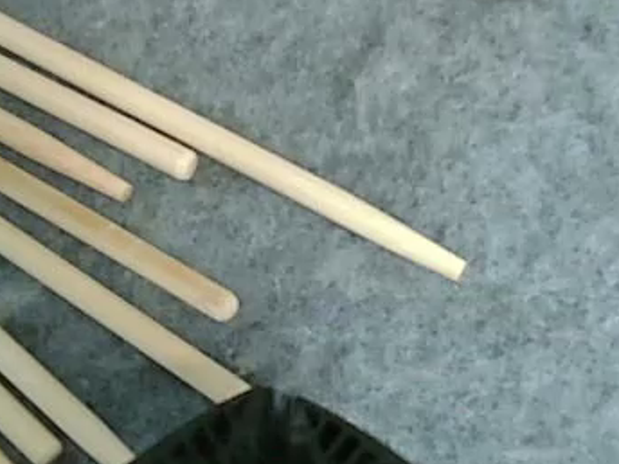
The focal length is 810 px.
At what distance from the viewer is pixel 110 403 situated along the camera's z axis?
140mm

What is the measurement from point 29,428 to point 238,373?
0.119 ft

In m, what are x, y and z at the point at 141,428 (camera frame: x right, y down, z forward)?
(-0.029, 0.034, 0.139)

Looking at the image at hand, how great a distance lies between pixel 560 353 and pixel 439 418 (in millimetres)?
23

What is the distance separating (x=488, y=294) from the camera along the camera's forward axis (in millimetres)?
136

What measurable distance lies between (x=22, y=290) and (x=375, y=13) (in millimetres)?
80

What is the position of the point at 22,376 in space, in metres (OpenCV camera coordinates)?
(-0.049, 0.025, 0.140)

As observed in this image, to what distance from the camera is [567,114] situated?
0.462ft

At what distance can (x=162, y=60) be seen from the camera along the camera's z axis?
0.495 feet

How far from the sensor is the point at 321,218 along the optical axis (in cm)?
14.2

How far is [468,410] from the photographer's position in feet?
0.436

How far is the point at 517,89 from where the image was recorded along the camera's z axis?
0.143 m

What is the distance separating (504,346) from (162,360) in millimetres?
58

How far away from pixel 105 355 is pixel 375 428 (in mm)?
48

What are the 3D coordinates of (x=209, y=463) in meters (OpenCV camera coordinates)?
(-0.013, 0.031, 0.108)

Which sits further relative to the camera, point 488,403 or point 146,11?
point 146,11

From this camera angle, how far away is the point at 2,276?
0.146 m

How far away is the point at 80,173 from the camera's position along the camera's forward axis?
0.480 ft
